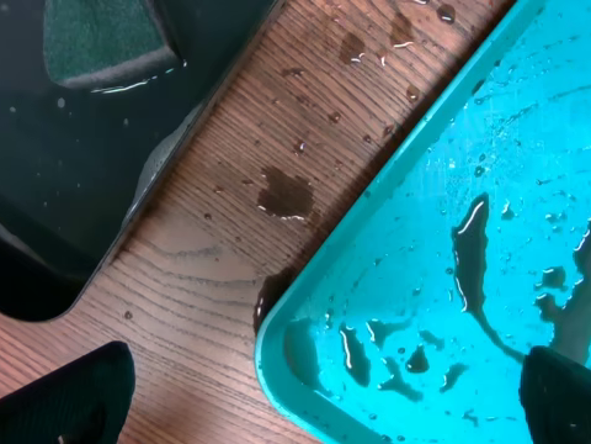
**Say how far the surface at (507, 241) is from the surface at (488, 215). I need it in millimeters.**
18 mm

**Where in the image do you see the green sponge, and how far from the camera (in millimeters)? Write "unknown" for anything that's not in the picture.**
(99, 45), 174 mm

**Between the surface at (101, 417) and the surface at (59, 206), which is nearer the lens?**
the surface at (101, 417)

